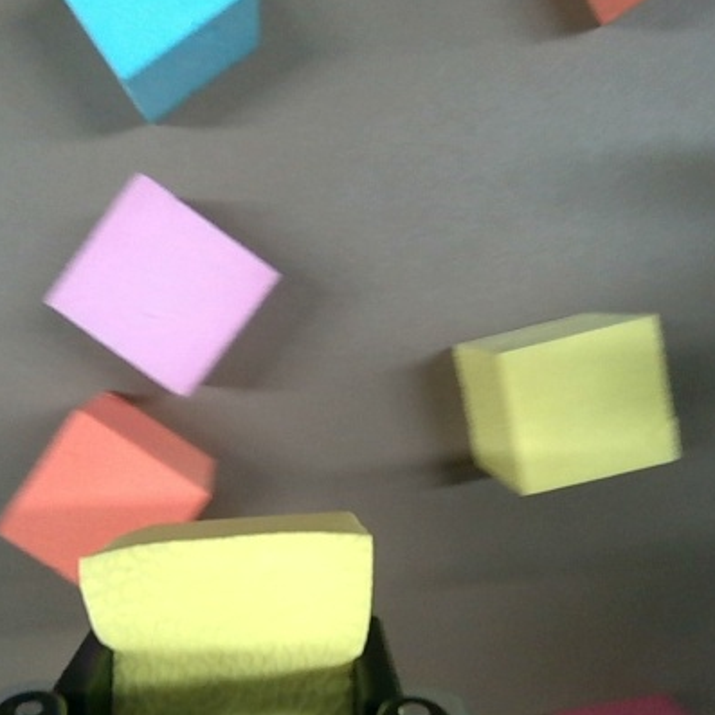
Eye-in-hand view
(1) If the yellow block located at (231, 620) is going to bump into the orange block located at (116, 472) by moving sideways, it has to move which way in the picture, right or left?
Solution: Left
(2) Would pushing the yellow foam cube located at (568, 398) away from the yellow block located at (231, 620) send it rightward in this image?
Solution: Yes
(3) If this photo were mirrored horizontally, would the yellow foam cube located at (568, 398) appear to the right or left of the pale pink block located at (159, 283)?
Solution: Left
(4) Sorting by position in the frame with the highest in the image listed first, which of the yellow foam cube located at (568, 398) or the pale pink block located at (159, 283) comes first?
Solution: The pale pink block
